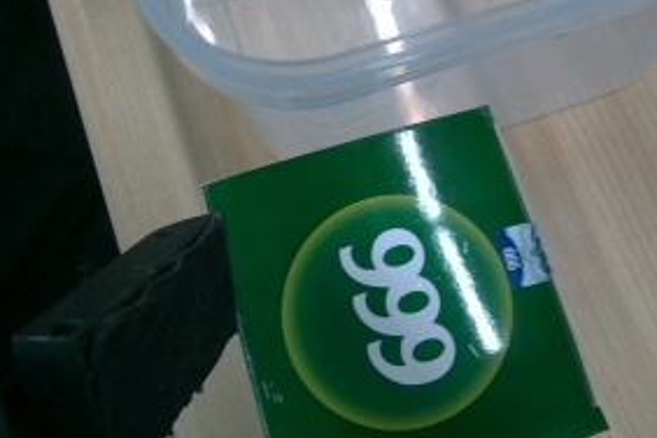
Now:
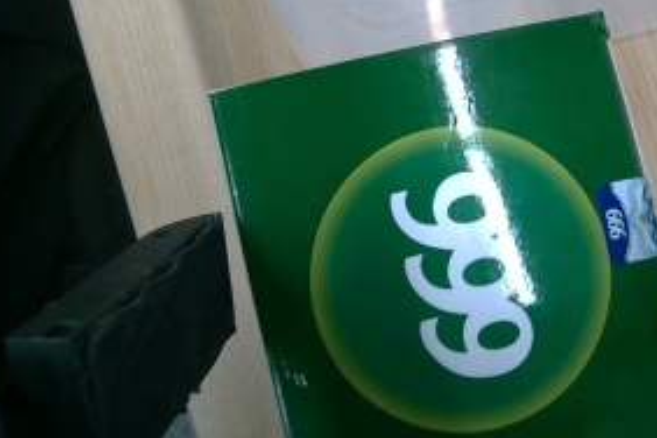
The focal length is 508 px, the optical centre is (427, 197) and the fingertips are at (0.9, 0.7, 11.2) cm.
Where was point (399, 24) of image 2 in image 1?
[348, 123]
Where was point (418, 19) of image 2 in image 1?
[364, 121]
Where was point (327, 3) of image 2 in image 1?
[292, 116]
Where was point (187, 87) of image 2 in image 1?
[180, 182]
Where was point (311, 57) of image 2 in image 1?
[281, 152]
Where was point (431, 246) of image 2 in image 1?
[372, 286]
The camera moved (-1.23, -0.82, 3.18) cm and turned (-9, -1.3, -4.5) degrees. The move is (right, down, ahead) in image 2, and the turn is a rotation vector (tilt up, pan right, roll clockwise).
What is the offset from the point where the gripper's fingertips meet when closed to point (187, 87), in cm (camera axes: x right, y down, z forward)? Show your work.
Match in image 1: (180, 182)
Lens distortion: small
Corrected for the turn = (180, 182) rotated by (9, 1.3, 4.5) degrees = (194, 83)
Parallax in x = 194 - 187 = 7 px, too small to triangulate
Depth by eye: about 16.6 cm
Right of the camera = (x - centre x) * depth / focal length = (187 - 427) * 16.6 / 508 = -7.8 cm
Down from the camera = (y - centre y) * depth / focal length = (87 - 197) * 16.6 / 508 = -3.6 cm
Offset = (right, down, depth) - fingertips = (-7.8, -3.6, 16.6) - (0.9, 0.7, 11.2) = (-8.7, -4.3, 5.4) cm
Between the fingers? no
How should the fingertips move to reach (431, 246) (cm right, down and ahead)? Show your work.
Match in image 1: (372, 286)
Lens distortion: small
Corrected for the turn = (372, 286) rotated by (9, 1.3, 4.5) degrees = (381, 201)
Parallax in x = 381 - 431 = -50 px
Pixels from centre = 381 - 427 = -46 px
Depth = (focal length * move right - pixels from centre * move ahead) / parallax = (508 * (-1.23) - (-46) * 3.18) / (-50) = (-624.84 - (-146.28)) / (-50) = -478.56 / (-50) = 9.6 cm
Right of the camera = (x - centre x) * depth / focal length = (431 - 427) * 9.6 / 508 = 0.1 cm
Down from the camera = (y - centre y) * depth / focal length = (246 - 197) * 9.6 / 508 = 0.9 cm
Offset = (right, down, depth) - fingertips = (0.1, 0.9, 9.6) - (0.9, 0.7, 11.2) = (-0.8, 0.2, -1.6) cm
Between the fingers? yes
